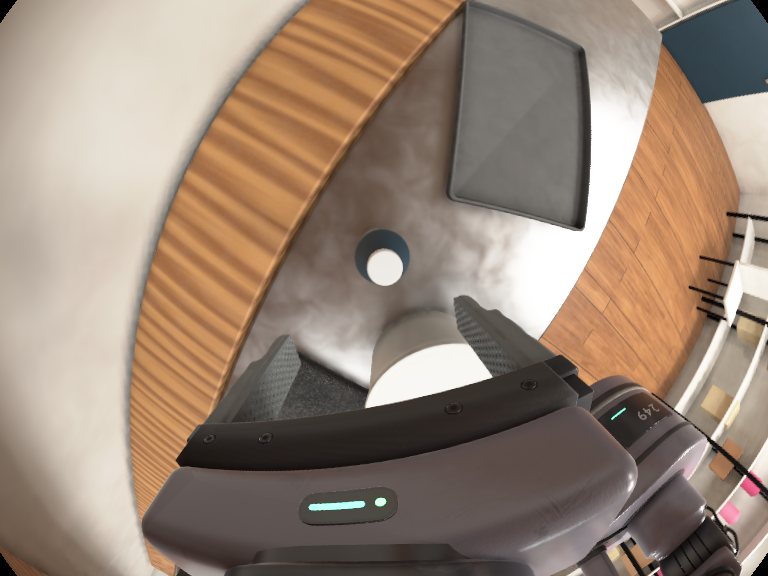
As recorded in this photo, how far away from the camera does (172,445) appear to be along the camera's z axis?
560 mm

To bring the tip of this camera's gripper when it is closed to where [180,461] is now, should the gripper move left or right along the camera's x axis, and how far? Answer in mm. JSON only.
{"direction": "left", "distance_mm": 52}

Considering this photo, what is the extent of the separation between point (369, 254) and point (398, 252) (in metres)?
0.032

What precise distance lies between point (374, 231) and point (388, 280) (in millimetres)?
92

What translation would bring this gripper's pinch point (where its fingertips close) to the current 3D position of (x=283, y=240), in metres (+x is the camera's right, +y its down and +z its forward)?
(-0.164, -0.110, 0.267)

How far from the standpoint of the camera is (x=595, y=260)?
1451 millimetres

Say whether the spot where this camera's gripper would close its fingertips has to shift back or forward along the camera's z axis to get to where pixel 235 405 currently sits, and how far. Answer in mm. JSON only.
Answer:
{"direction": "back", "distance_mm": 82}

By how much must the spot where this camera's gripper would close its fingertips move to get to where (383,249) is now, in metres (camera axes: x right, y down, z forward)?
(0.006, -0.067, 0.085)

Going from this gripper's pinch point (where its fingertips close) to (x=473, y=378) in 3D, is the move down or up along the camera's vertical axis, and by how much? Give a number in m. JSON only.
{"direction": "down", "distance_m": 0.093}

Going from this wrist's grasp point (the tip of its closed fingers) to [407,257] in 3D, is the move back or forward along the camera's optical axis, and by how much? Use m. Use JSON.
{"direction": "forward", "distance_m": 0.150}

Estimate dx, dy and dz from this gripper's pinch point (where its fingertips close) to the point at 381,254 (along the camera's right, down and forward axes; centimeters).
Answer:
(0.4, -6.1, 7.9)

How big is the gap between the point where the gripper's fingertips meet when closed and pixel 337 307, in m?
0.327

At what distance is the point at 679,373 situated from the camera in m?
1.797

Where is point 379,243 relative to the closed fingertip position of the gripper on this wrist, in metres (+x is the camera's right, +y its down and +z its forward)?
(0.002, -0.079, 0.123)

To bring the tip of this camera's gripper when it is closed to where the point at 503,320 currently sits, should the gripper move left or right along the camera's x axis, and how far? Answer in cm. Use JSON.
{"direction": "right", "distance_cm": 6.4}

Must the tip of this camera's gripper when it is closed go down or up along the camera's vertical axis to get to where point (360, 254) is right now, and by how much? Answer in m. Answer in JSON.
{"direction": "up", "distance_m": 0.069}

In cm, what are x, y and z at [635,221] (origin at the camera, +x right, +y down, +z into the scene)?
(179.3, -47.4, 139.7)

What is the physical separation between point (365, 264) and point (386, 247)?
31 mm

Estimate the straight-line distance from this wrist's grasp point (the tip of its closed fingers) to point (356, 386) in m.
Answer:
0.379

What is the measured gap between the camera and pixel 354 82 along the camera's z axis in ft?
1.279
